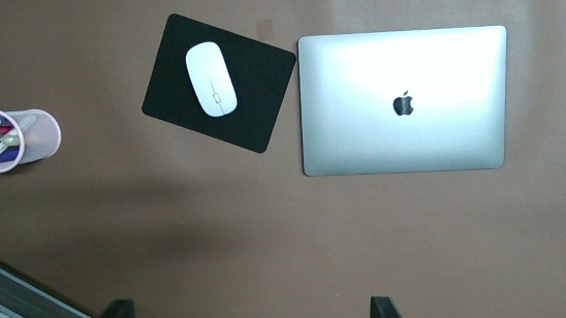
47 centimeters wide hole, the silver laptop near (395, 101) pass or not
Answer: Yes
How far is the silver laptop near (395, 101) from me, looking through this camera?
Answer: ~59.9 centimeters
Measure longest side of the silver laptop near (395, 101).
Answer: ~29.9 centimeters
